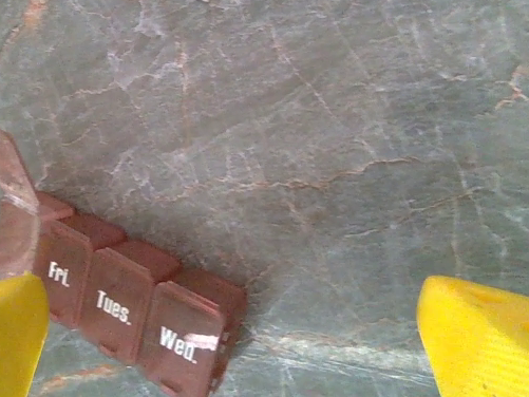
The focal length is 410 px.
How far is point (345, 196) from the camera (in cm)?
13.6
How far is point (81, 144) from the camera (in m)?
0.183
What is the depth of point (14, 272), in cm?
18.0
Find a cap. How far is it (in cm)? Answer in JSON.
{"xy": [127, 270], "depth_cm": 14.7}
